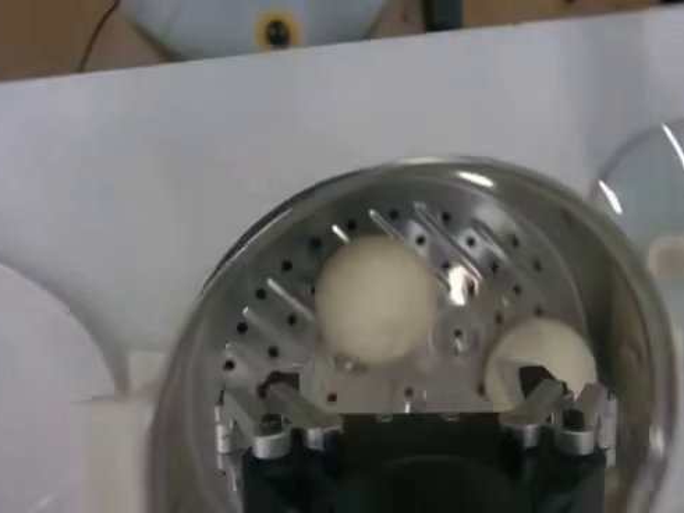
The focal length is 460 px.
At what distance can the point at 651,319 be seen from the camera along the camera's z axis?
0.256 meters

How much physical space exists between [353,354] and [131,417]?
0.377 ft

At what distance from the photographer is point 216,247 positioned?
1.381ft

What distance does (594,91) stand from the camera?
0.469m

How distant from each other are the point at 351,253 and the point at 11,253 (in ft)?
0.989

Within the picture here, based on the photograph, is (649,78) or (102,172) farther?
(649,78)

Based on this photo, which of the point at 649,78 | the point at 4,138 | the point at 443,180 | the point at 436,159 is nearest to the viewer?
the point at 436,159

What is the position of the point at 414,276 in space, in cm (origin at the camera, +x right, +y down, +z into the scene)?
(4.2, 1.2, 26.1)

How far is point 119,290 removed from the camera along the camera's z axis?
0.412 meters

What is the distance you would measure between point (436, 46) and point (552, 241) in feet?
0.789

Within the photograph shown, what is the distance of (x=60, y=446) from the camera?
0.408m

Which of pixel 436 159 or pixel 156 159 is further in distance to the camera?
pixel 156 159

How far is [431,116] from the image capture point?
0.444 metres

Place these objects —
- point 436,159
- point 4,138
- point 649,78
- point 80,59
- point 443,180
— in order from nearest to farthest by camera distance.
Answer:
1. point 436,159
2. point 443,180
3. point 4,138
4. point 649,78
5. point 80,59

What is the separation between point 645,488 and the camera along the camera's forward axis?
0.263m

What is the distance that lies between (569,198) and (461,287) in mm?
97

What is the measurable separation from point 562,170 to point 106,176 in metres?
0.437

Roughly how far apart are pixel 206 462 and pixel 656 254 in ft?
1.570

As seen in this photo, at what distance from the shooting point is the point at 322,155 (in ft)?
1.408

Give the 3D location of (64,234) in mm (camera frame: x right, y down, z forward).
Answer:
(-229, -18, 401)

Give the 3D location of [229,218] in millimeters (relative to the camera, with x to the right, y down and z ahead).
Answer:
(-99, -34, 420)

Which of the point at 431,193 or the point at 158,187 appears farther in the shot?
the point at 158,187

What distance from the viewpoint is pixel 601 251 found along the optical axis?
0.843 feet
